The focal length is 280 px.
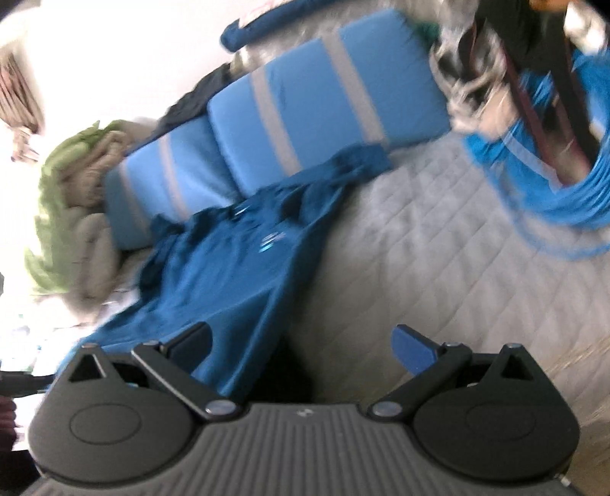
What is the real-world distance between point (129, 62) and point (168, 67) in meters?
0.234

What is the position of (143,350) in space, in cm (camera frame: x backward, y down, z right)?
(-8.0, 3.0, -5.3)

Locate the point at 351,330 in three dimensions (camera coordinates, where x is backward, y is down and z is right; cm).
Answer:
(-31.6, 8.2, 5.5)

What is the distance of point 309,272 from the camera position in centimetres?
39.7

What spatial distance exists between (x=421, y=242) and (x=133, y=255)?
38.94 inches

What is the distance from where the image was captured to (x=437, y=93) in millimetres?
493

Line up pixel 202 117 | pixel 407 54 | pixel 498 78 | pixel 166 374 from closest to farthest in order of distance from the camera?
pixel 166 374 < pixel 498 78 < pixel 407 54 < pixel 202 117

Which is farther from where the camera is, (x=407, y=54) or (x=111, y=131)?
(x=111, y=131)

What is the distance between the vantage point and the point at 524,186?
0.314 metres

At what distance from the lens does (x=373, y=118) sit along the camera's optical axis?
56.5 cm

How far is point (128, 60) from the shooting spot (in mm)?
846

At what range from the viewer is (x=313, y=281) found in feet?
1.320

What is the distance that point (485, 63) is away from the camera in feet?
1.196

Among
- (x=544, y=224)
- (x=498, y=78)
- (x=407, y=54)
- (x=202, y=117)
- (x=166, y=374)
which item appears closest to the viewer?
(x=166, y=374)

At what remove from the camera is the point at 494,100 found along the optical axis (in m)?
0.377

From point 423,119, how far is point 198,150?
60.8 cm

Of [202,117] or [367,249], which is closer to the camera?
[367,249]

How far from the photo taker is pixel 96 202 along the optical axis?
893 millimetres

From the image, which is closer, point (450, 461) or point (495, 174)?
point (450, 461)

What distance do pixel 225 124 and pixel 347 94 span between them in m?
0.337

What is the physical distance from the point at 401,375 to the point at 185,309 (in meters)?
0.408

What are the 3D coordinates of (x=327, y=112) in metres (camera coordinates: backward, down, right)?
(-0.589, -0.332, 0.056)

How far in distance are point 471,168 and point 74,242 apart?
114.9 centimetres
